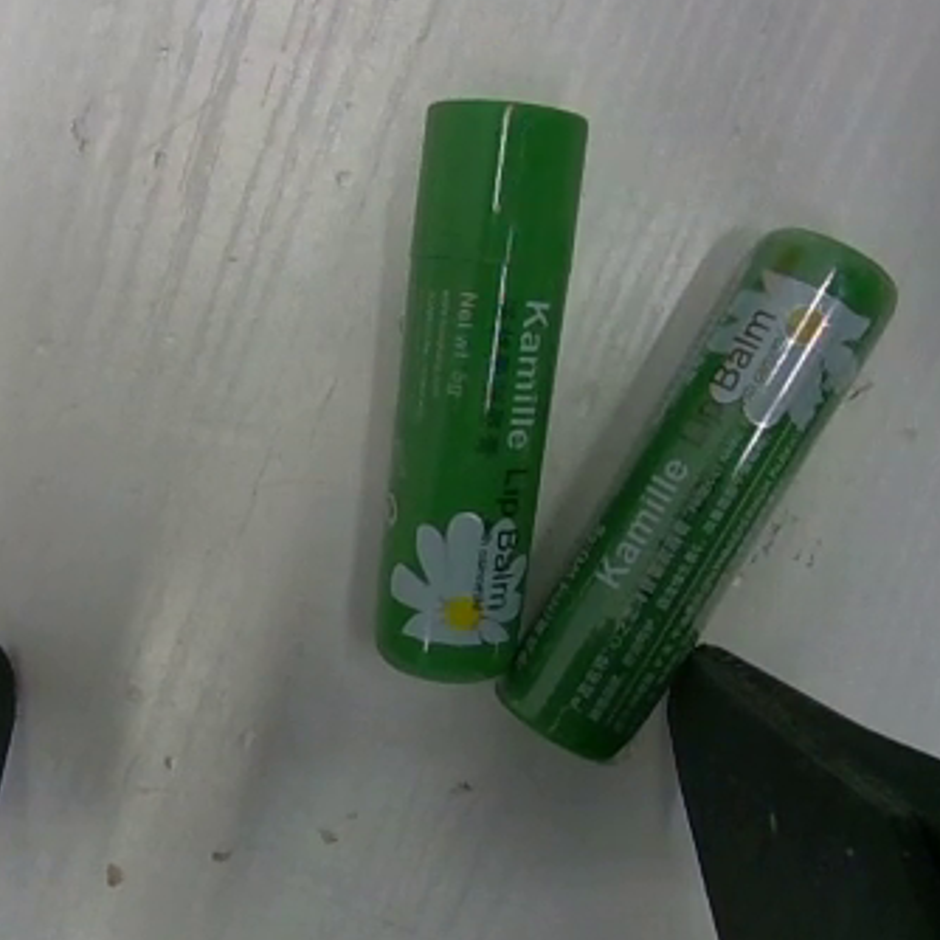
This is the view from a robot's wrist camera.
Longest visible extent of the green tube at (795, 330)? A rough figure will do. 7 centimeters.
